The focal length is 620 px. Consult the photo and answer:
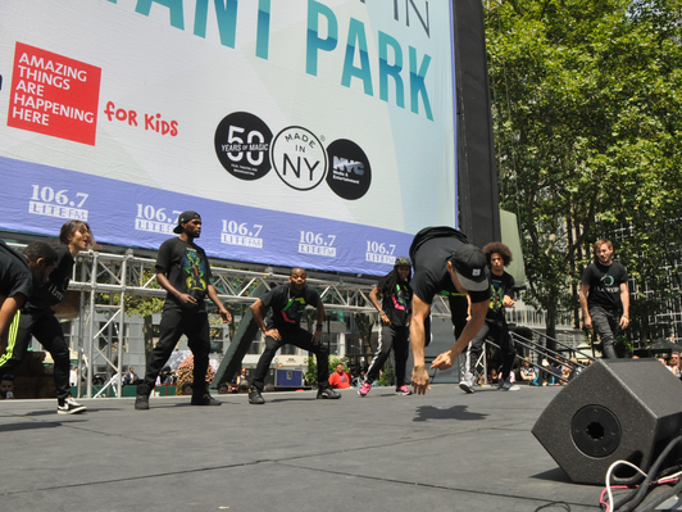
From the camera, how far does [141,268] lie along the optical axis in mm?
9333

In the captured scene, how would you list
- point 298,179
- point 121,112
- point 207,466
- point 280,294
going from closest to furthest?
point 207,466 → point 280,294 → point 121,112 → point 298,179

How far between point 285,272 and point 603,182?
13.3 m

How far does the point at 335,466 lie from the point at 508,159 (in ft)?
65.2

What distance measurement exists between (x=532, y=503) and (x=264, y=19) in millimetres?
9476

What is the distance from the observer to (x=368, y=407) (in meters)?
5.45

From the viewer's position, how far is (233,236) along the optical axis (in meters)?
9.15

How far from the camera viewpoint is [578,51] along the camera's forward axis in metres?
20.5

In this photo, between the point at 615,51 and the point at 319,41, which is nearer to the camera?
the point at 319,41

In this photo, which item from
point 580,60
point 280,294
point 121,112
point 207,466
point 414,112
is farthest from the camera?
point 580,60

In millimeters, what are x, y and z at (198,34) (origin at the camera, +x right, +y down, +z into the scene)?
(-2111, -3278, 9154)

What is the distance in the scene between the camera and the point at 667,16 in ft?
79.0

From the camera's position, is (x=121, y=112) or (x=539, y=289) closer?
(x=121, y=112)

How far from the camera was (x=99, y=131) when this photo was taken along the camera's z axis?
8.02m

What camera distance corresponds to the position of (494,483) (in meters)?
2.12

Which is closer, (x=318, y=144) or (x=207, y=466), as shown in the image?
(x=207, y=466)

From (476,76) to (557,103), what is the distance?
7169mm

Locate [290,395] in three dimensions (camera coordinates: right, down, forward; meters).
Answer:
(-0.67, 1.84, 8.13)

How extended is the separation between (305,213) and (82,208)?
11.4 ft

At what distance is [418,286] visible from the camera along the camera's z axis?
4.25 metres

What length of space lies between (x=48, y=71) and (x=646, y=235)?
18218 millimetres

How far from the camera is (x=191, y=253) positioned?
5.88 m

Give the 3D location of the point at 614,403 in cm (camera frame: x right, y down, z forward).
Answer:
(89, 48, 200)
